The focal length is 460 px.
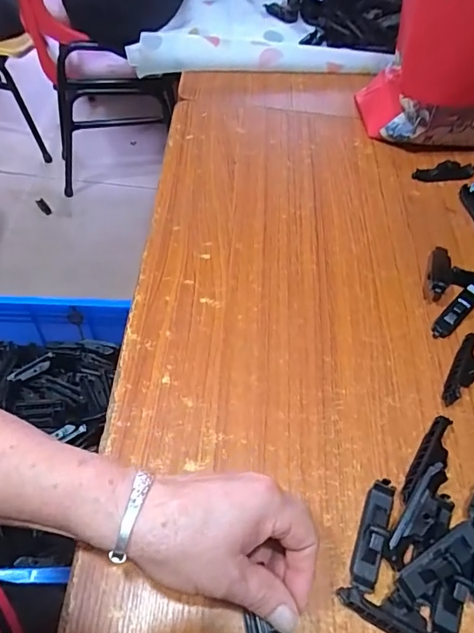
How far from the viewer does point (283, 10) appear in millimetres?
775

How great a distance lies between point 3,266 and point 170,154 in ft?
2.897

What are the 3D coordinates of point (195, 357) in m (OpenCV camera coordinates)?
(-0.036, 0.036, 0.406)

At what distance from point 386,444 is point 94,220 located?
3.554ft

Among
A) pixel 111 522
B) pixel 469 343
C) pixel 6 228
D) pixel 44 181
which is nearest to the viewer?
pixel 111 522

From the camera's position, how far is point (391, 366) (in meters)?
0.421

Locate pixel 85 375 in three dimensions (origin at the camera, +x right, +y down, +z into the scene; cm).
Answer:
(-26.4, 10.3, 79.7)

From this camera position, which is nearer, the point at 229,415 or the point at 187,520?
the point at 187,520

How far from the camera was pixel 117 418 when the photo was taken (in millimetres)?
367

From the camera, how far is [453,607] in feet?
1.017

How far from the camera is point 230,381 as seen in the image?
0.397 metres

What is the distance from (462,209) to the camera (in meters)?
0.548

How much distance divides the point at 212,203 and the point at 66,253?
0.850 metres

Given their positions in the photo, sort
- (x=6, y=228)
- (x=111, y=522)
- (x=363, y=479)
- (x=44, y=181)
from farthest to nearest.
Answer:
1. (x=44, y=181)
2. (x=6, y=228)
3. (x=363, y=479)
4. (x=111, y=522)

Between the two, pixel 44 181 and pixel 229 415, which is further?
pixel 44 181

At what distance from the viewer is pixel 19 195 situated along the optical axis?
50.64 inches

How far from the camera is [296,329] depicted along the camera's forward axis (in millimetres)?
434

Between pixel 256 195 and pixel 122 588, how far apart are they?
400 mm

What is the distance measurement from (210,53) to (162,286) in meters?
0.395

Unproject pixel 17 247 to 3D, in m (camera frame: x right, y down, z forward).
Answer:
(-0.588, -0.185, 1.231)

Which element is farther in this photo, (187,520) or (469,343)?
(469,343)

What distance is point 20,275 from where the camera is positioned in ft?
4.100

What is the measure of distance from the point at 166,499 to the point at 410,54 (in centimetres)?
55.4
